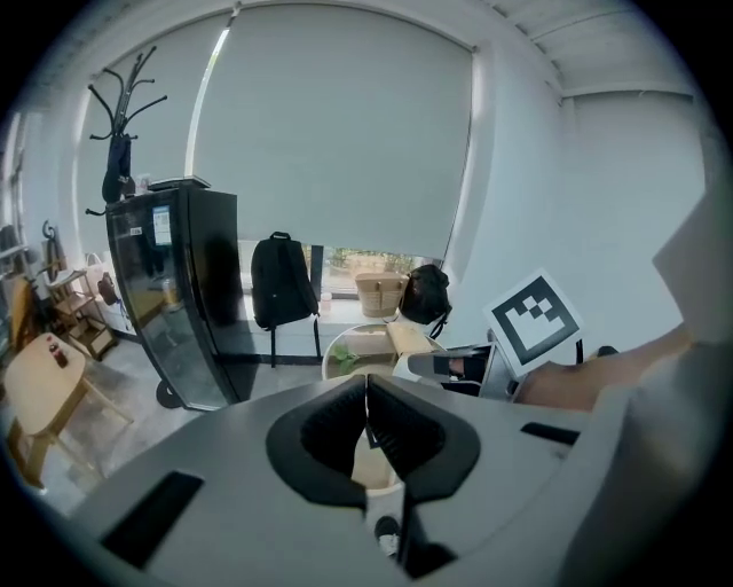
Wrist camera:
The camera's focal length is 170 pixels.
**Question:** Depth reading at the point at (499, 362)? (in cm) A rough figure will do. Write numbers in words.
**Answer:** Eleven centimetres

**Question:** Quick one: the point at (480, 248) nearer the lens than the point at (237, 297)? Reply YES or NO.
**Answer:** NO

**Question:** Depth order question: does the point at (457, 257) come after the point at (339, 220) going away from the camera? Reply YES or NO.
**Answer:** YES

